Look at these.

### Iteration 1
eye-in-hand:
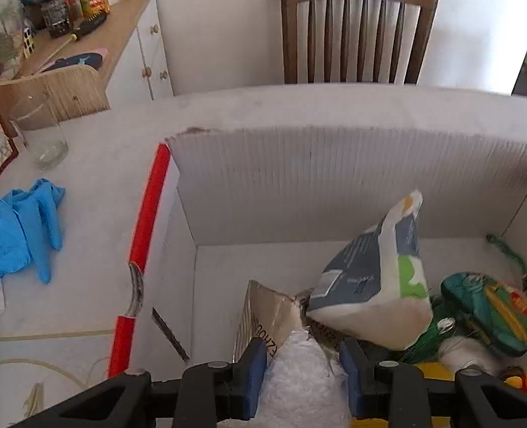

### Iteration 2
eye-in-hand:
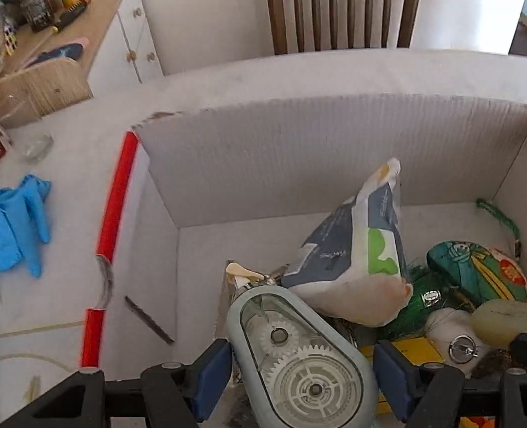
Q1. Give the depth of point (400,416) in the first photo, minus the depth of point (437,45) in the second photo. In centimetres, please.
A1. -108.5

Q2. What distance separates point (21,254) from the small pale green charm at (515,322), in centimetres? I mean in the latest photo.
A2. 37.8

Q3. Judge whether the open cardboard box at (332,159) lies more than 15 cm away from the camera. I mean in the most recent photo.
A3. Yes

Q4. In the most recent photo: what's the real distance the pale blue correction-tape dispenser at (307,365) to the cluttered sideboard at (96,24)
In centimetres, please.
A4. 69.5

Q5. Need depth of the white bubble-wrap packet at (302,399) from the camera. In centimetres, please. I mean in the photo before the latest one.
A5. 11.6

